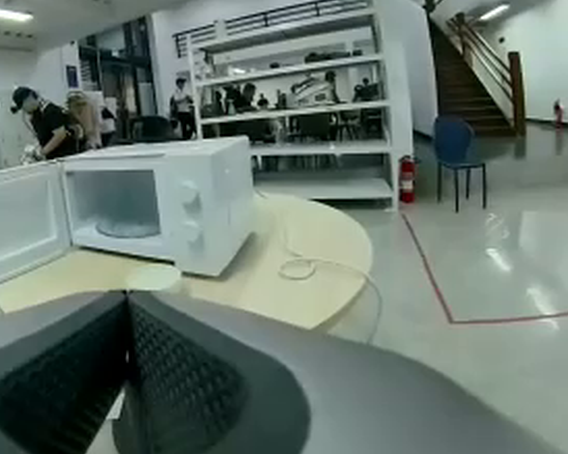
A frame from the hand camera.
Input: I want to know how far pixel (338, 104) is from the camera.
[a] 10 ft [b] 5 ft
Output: a
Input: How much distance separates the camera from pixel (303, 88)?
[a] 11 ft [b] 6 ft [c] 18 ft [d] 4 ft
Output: a
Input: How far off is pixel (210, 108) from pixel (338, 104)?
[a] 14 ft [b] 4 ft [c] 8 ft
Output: b
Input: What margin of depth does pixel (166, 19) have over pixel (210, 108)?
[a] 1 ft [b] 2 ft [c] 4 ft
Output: c
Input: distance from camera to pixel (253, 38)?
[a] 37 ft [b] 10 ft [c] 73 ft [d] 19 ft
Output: b
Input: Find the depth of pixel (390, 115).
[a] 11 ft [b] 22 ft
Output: a
